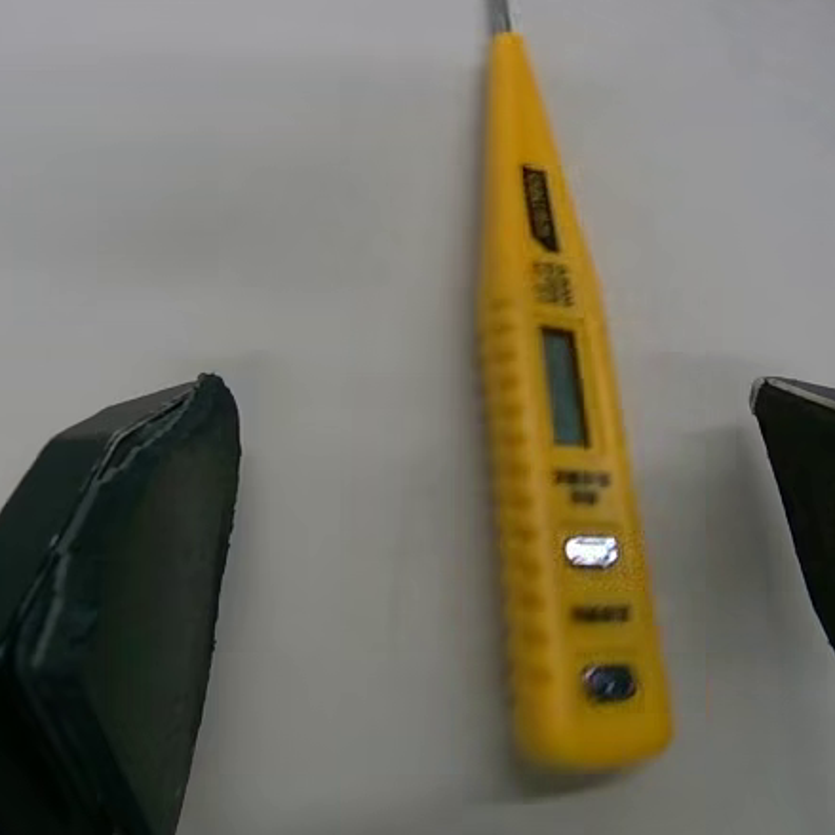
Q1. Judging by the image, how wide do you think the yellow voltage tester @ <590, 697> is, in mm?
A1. 18 mm

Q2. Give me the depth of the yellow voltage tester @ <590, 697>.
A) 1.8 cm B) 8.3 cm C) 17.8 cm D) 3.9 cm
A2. B)

